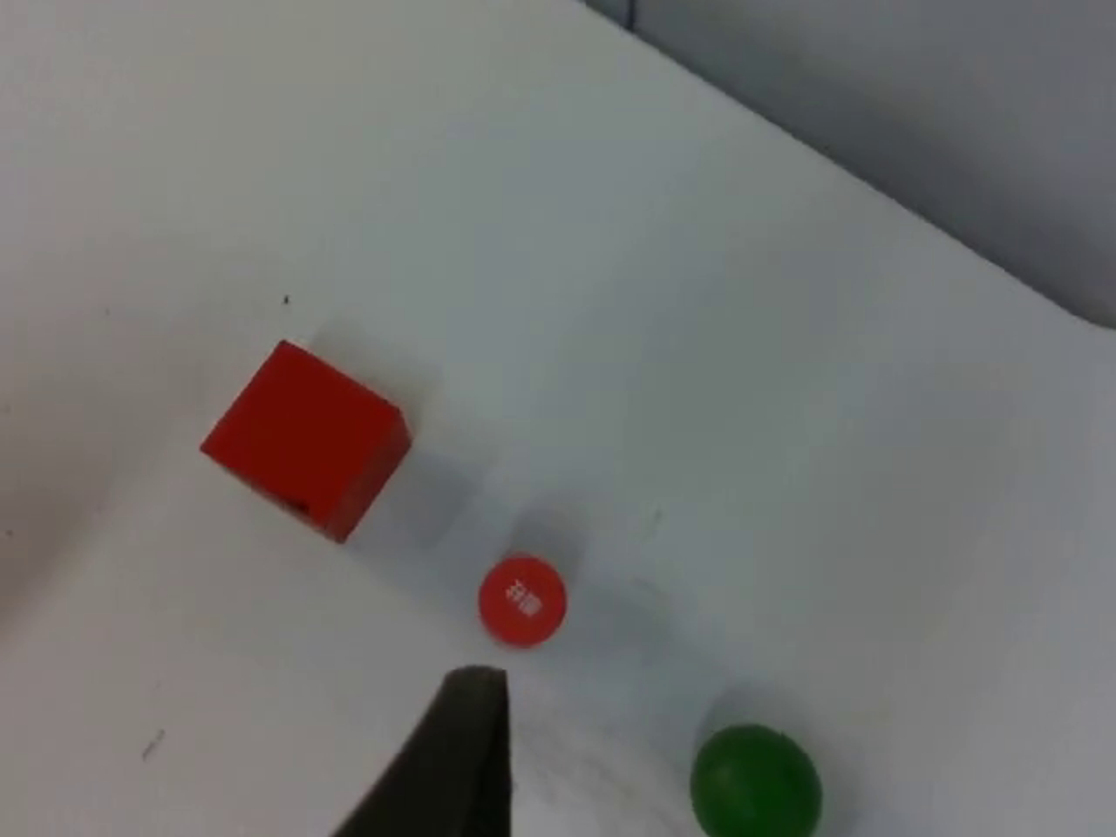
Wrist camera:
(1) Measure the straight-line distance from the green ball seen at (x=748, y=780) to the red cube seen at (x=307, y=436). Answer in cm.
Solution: 18.8 centimetres.
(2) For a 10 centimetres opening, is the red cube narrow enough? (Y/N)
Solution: Y.
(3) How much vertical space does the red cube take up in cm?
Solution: 5.1 centimetres.
